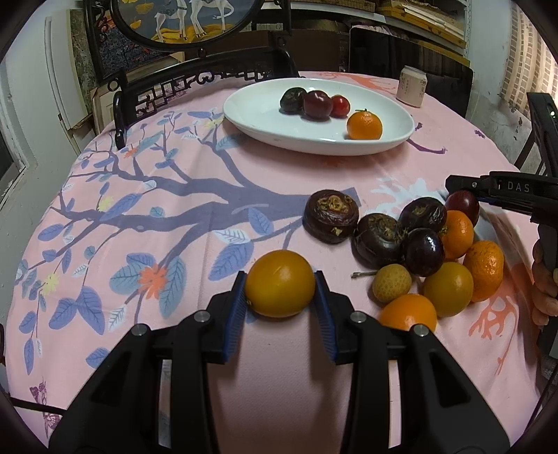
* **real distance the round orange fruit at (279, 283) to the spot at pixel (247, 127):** 16 centimetres.
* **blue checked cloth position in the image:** No blue checked cloth in this image.
